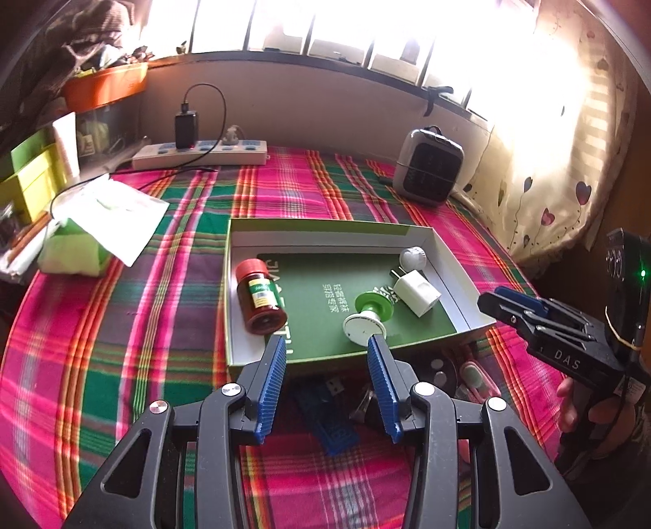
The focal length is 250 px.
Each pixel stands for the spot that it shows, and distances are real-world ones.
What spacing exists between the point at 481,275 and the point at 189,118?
0.535m

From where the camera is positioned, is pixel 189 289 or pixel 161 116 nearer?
pixel 189 289

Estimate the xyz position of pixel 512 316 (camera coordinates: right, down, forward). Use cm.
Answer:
(14.2, 3.0, 14.9)

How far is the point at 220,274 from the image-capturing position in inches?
8.56

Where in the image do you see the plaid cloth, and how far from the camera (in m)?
[122,326], 0.155 m

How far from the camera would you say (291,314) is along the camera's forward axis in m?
0.205

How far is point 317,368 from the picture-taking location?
0.153 metres

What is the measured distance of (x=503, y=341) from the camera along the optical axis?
23.7cm

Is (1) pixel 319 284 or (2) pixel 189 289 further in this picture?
(1) pixel 319 284

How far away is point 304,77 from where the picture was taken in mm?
423

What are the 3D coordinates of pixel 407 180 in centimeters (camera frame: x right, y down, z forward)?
(14.6, -17.0, 40.5)

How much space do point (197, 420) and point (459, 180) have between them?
748 mm

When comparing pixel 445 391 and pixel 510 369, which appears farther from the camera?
pixel 510 369

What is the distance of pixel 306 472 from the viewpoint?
12.3cm

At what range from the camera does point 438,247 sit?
0.941 feet

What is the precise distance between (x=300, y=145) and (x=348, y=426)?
1.877 ft

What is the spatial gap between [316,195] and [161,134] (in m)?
0.468

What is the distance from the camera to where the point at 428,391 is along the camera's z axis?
7.4 cm
